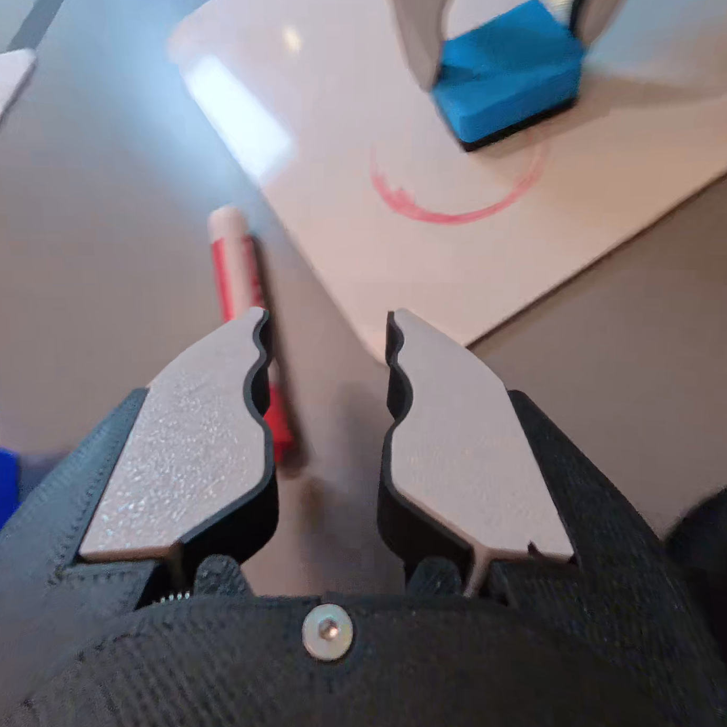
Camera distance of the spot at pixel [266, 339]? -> around 12.1 cm
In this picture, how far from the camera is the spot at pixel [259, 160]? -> around 22.1 cm
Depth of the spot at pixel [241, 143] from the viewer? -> around 22.9 cm
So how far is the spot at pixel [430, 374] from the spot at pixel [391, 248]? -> around 9.8 cm
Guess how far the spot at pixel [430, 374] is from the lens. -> around 10.0 cm
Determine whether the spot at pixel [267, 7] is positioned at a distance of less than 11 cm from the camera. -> no
